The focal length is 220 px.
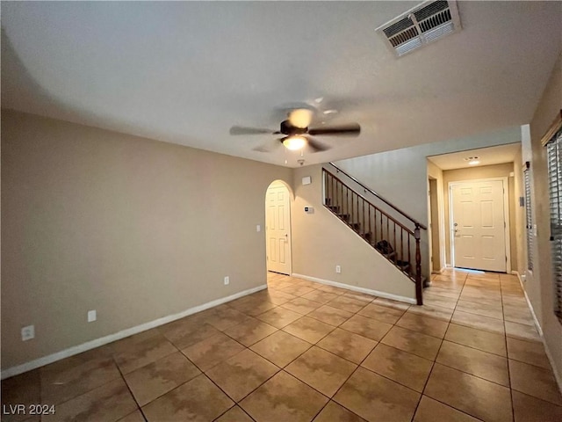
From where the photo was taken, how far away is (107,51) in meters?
1.40

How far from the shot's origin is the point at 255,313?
329 centimetres

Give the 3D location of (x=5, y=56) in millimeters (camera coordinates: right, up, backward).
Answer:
(-1741, 974, -1417)

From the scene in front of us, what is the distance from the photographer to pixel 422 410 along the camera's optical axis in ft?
5.32

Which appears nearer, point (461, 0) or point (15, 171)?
point (461, 0)

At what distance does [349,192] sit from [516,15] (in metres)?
3.98

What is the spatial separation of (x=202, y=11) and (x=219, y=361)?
2.73 m

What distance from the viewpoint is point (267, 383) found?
6.28 feet

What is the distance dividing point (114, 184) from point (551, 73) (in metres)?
4.21

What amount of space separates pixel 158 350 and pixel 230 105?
8.75 feet

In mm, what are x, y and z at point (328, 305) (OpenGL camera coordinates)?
(752, -1484, -3523)

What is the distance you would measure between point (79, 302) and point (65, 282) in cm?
27

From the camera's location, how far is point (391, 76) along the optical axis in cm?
171

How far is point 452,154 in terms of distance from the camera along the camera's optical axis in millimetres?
4090

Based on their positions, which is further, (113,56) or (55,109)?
(55,109)

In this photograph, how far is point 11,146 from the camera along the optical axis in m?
2.10

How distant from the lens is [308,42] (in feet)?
4.41

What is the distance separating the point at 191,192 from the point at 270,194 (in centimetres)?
260

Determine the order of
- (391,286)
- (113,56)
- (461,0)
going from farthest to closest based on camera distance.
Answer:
(391,286)
(113,56)
(461,0)

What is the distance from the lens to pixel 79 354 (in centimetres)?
239

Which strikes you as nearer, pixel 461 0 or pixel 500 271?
pixel 461 0

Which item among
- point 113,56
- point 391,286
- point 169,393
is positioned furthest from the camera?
point 391,286

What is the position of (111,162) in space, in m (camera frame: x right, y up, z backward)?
(-2.02, 0.58, -2.67)
